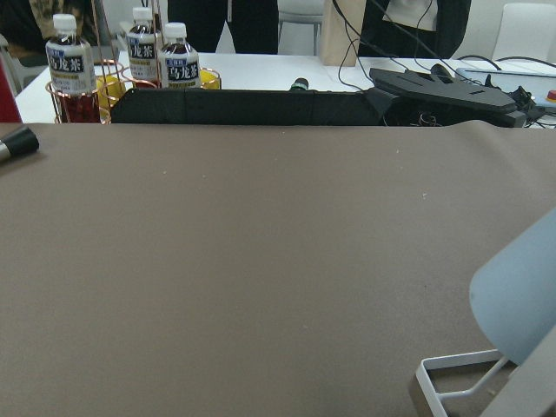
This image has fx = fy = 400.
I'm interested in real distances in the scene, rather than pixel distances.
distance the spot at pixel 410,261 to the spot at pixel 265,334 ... 16 cm
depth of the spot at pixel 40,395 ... 26 cm
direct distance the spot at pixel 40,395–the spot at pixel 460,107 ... 66 cm
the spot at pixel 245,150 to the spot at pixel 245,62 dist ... 69 cm
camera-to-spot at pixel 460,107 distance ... 66 cm
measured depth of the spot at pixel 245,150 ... 53 cm
